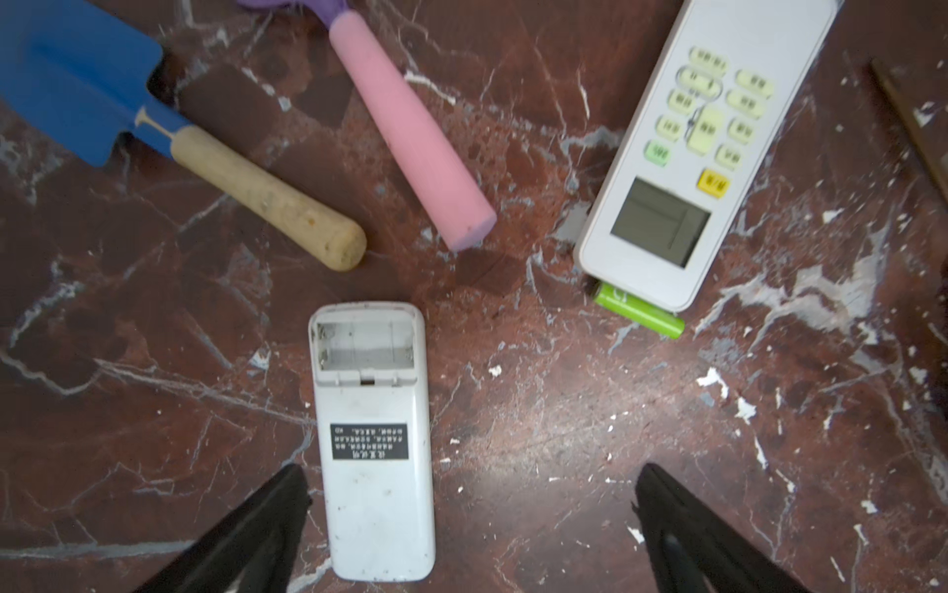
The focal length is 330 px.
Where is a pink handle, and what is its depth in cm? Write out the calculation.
Pixel: (459, 208)
Edges: (386, 142), (430, 115)
Size in the image = sqrt((430 - 386)^2 + (142 - 115)^2) = 52 px
Real size ≈ 2.1 cm
Distance = focal length * real size / size in the image = 330 * 2.1 / 52 = 13.3 cm
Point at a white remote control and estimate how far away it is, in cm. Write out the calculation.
Pixel: (742, 48)
Edges: (641, 103), (762, 160)
Size in the image = sqrt((762 - 641)^2 + (160 - 103)^2) = 134 px
Real size ≈ 5.7 cm
Distance = focal length * real size / size in the image = 330 * 5.7 / 134 = 14.0 cm
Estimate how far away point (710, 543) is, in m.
0.066
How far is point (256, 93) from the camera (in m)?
0.159
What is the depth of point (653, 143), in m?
0.142
